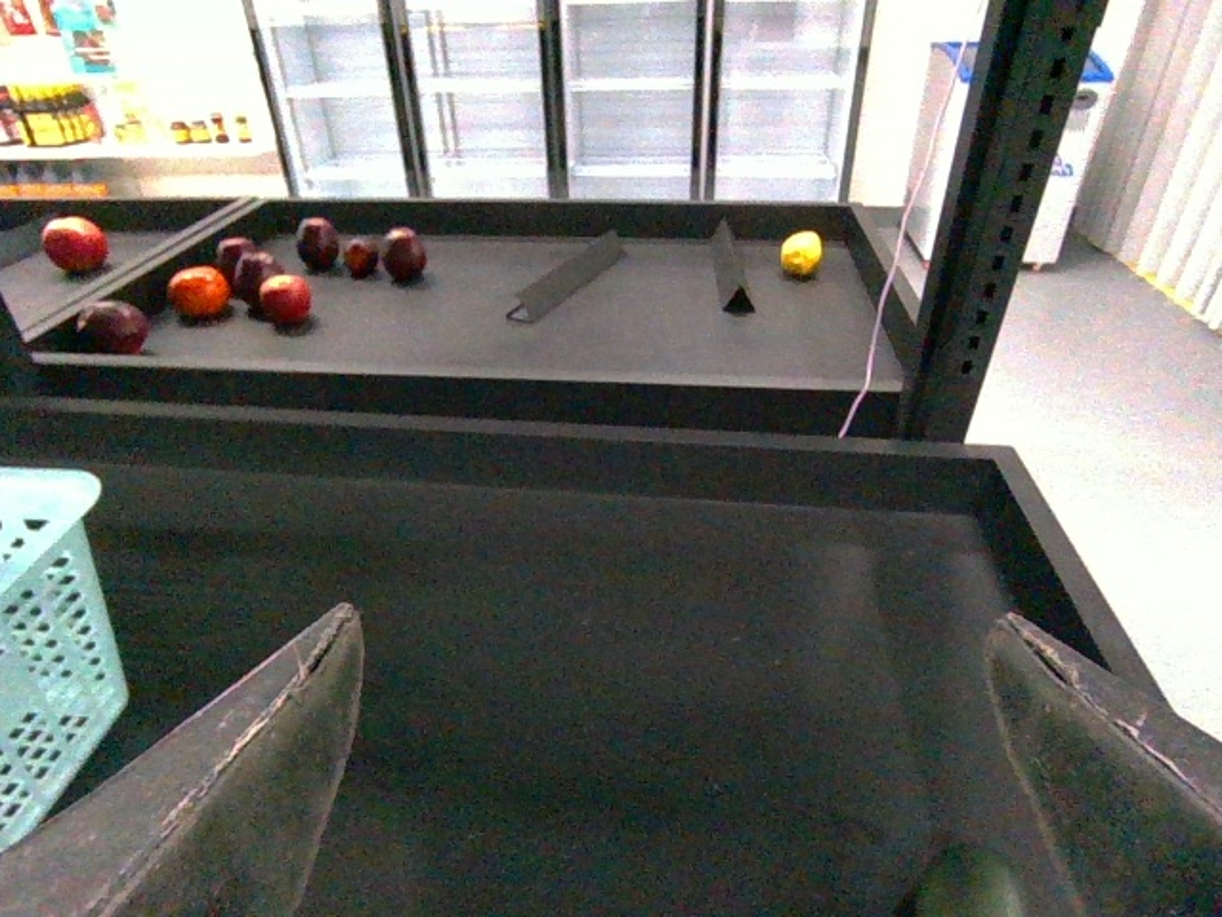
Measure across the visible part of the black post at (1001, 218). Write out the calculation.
Real size ≈ 7.5 cm
Edges: (946, 200), (1032, 228)
Apparent size = sqrt((1032 - 946)^2 + (228 - 200)^2) = 90 px
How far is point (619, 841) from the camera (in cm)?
49.0
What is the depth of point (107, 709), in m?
0.531
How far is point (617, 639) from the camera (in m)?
0.636
